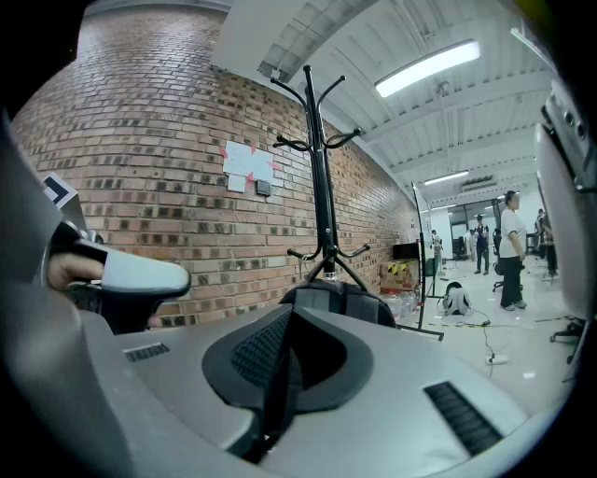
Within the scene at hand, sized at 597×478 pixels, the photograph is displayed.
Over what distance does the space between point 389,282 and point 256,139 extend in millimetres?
1841

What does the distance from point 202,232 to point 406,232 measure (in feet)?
10.52

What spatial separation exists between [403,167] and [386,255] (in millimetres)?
2033

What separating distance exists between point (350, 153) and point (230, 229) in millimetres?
1494

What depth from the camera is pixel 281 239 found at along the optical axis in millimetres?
796

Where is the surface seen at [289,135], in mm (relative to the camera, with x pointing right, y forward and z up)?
(-63, 904, 757)

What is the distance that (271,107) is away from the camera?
83.0 cm

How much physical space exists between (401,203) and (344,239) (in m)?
2.28

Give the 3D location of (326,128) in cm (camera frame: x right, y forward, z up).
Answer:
(29.0, 119.6, 111.3)

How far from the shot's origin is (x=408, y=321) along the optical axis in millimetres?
1292

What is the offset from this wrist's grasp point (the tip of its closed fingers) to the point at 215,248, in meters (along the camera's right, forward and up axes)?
(-0.371, 0.480, 0.007)

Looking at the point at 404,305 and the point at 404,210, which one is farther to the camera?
the point at 404,210

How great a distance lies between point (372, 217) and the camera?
1.51 meters

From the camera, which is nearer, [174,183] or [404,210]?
[174,183]

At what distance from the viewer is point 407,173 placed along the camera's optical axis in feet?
7.89

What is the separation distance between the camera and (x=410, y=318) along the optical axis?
130.3 cm

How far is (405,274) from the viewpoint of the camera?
128.3 centimetres

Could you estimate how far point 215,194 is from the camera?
60.4 cm

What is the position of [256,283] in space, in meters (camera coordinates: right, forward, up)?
(-0.211, 0.689, -0.229)

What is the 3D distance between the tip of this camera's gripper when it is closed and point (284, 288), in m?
0.71

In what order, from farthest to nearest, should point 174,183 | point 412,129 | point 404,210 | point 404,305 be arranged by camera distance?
point 404,210, point 412,129, point 404,305, point 174,183

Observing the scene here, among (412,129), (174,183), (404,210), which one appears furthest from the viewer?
(404,210)

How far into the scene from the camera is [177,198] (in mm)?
499

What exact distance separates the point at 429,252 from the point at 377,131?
1.80 m

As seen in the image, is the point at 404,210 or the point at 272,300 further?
the point at 404,210

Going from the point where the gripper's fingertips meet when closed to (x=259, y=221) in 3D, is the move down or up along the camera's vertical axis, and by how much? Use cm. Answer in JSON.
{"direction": "up", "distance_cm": 14.3}

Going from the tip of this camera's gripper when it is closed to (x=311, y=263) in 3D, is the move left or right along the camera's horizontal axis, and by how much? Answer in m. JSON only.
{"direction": "right", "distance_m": 0.091}
